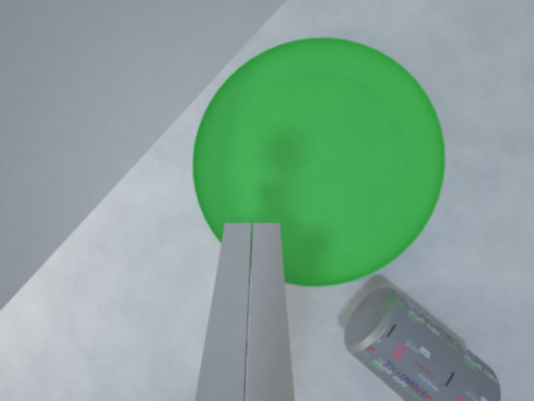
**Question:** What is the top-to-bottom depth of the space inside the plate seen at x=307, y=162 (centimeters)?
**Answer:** 2 cm

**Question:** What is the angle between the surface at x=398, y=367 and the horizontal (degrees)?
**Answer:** 13 degrees

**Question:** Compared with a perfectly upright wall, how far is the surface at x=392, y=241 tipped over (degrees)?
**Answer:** 59 degrees

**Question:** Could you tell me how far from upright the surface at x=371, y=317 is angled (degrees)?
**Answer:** 0 degrees

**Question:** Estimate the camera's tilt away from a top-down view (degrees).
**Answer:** 11 degrees

